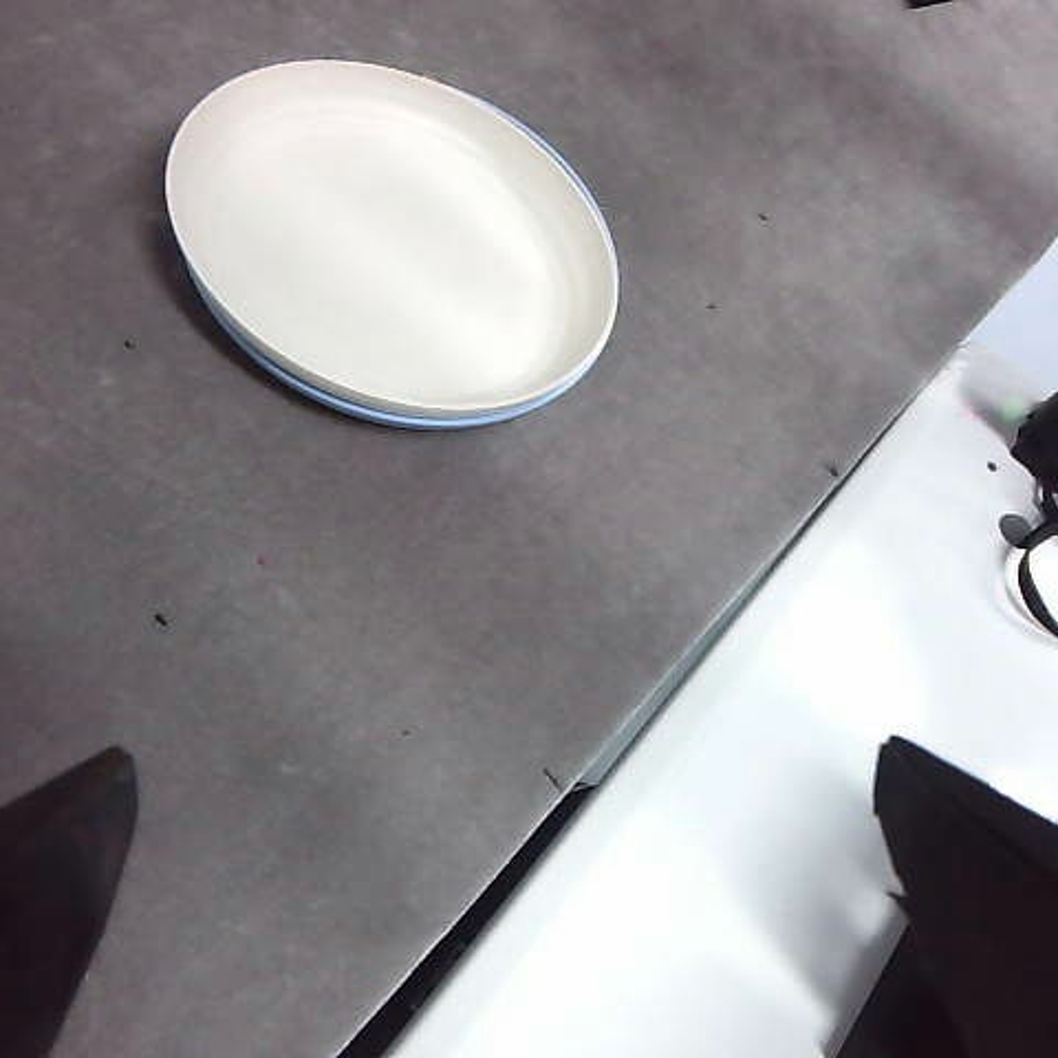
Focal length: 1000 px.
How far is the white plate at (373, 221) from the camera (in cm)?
42.8
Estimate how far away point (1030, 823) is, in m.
0.10
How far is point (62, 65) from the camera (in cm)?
46.6
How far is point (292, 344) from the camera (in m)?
0.43
